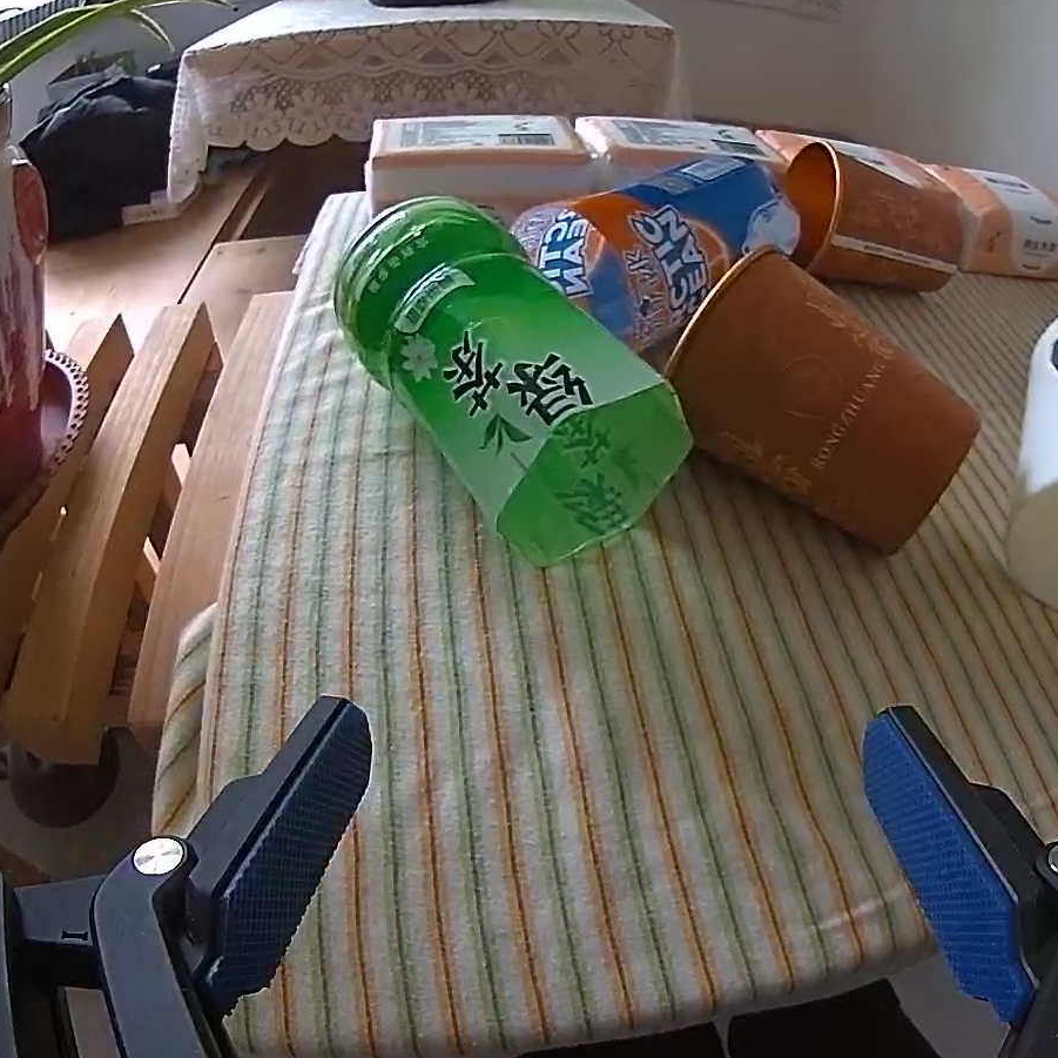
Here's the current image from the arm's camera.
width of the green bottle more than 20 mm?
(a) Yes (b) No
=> (a) Yes
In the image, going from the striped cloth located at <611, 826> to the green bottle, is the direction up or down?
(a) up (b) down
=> (a) up
